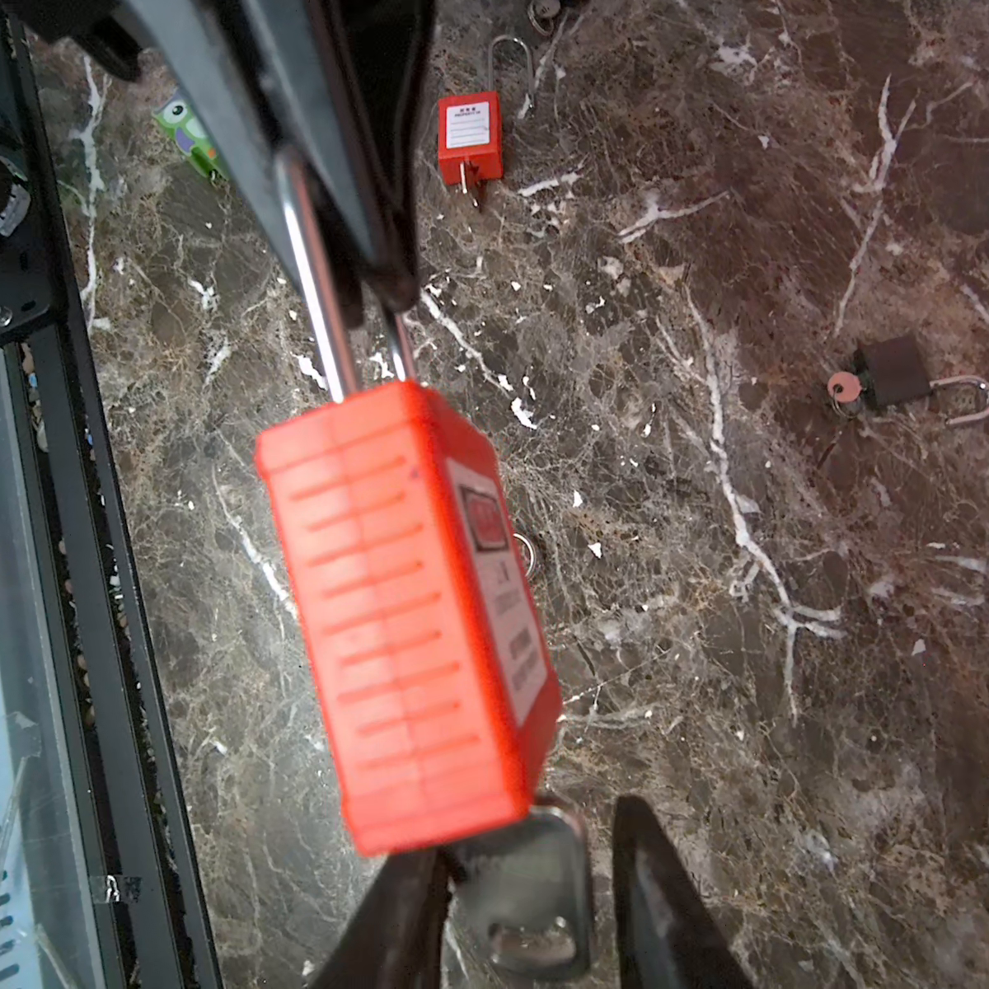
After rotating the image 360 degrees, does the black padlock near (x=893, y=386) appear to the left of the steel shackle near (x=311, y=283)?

No.

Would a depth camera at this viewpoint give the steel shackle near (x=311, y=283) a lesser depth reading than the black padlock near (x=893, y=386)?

Yes.

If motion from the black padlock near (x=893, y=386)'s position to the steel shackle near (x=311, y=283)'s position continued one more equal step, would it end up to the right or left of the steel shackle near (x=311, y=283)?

Left.

